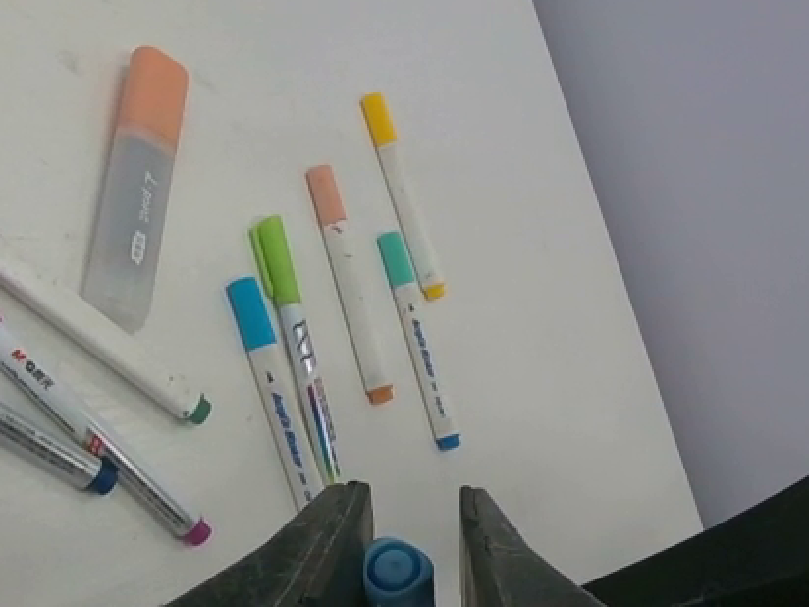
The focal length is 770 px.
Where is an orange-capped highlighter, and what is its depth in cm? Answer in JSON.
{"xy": [124, 250], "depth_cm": 27.2}
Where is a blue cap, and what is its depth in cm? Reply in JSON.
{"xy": [242, 293], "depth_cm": 32.2}
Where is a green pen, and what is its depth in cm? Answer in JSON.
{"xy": [273, 258], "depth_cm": 34.0}
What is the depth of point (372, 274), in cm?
40.7
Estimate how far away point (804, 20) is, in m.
0.632
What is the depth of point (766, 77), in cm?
65.7
